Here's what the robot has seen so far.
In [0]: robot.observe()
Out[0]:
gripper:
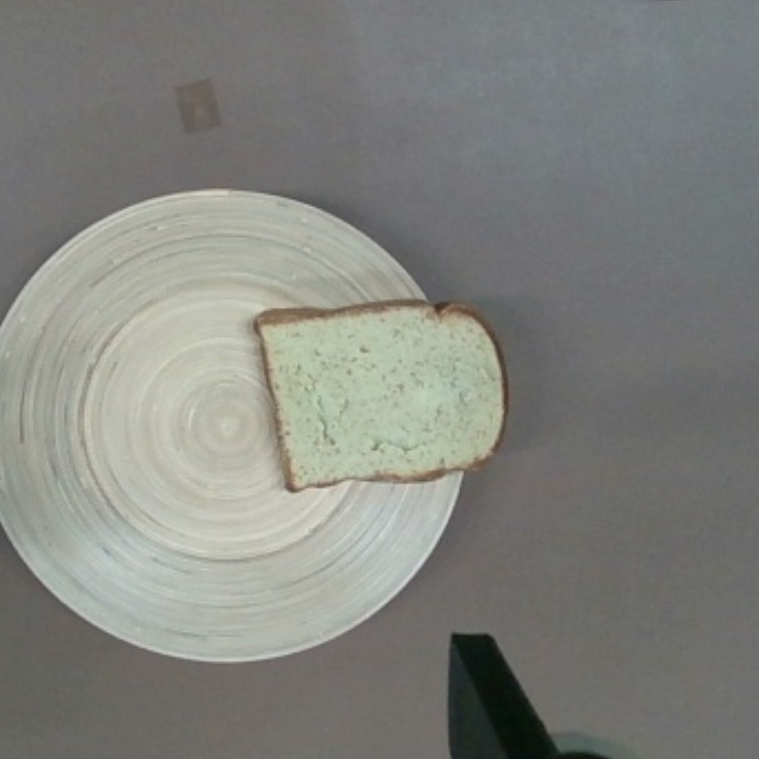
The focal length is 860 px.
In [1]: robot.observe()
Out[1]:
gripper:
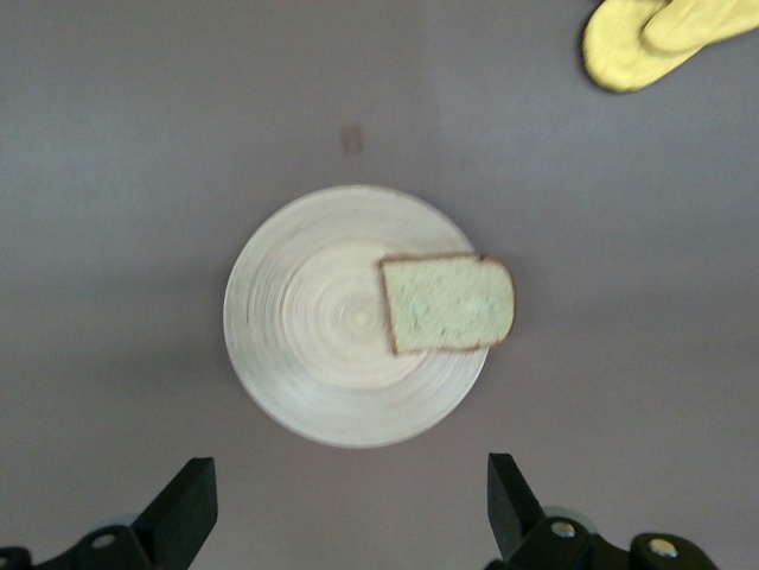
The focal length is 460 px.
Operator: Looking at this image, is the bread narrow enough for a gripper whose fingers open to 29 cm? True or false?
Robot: true
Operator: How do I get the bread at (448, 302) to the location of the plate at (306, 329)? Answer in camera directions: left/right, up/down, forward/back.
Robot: left 16.4 cm, down 3.4 cm, forward 4.2 cm
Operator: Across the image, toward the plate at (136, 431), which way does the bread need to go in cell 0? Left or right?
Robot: left
